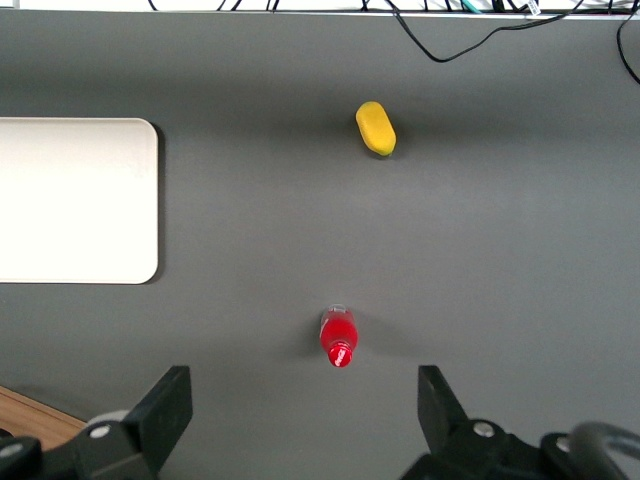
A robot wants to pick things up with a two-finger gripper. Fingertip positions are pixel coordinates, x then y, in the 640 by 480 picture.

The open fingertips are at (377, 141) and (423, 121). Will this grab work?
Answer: No

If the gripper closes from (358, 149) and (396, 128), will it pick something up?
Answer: Yes

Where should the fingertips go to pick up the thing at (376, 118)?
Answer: [[356, 153], [391, 108]]

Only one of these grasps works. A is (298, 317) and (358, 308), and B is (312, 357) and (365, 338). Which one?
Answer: B

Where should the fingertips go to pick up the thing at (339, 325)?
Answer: [[309, 356], [367, 338]]

